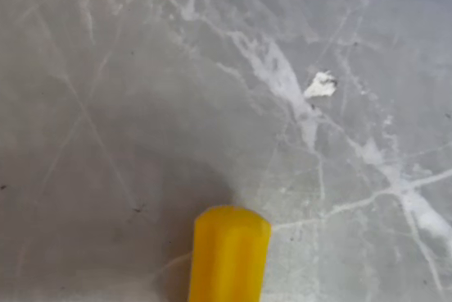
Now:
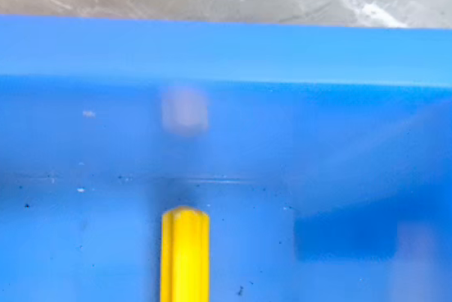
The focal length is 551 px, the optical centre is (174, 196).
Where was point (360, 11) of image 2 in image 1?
out of view
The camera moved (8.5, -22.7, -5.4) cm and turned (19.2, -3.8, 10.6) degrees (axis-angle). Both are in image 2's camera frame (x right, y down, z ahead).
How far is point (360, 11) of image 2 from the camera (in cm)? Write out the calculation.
Match in image 1: out of view, so can't triangulate
Depth ≈ 23.5 cm
